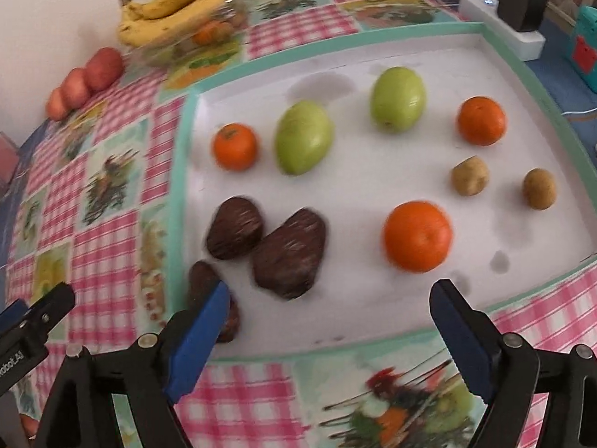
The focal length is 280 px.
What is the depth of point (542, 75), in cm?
20.7
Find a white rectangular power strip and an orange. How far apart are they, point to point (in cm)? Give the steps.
White rectangular power strip: pixel (476, 7), depth ≈ 23.4 cm
Orange: pixel (417, 233), depth ≈ 13.3 cm
Offset across the image ≈ 27.6 cm
Depth offset = 23.4 − 13.3 = 10.1 cm
Straight-line distance = √(offset across the image² + depth offset²) = √(27.6² + 10.1²) = 29.4 cm
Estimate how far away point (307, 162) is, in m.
0.171
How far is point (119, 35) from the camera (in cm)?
25.1
